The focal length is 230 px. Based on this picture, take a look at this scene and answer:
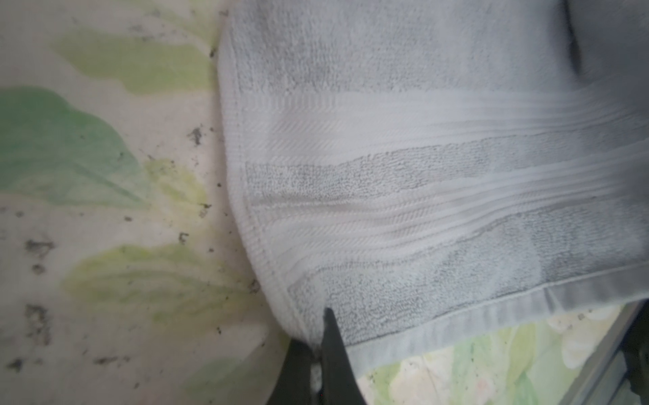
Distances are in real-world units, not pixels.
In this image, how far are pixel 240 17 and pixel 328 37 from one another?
0.034m

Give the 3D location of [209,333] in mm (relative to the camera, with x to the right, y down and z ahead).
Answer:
(-40, 49, 85)

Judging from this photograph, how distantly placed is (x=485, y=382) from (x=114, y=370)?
187 mm

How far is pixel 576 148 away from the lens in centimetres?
14.6

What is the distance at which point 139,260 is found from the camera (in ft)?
0.256

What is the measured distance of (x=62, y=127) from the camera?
71mm

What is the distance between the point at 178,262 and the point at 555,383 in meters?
0.257

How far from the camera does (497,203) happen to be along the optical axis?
124mm

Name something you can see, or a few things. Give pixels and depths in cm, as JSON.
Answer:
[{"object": "grey towel", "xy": [421, 175], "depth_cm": 10.9}]

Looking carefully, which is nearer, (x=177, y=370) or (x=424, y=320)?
(x=177, y=370)

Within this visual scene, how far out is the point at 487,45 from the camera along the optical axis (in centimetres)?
12.1

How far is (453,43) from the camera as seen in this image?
0.371 feet

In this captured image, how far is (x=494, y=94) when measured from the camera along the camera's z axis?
0.124 metres

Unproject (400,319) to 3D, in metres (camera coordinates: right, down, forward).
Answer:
(0.040, 0.056, 0.110)

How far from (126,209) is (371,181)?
9.3cm

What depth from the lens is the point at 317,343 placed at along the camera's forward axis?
7.6 cm

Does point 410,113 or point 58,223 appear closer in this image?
point 58,223

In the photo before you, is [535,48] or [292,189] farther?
[535,48]
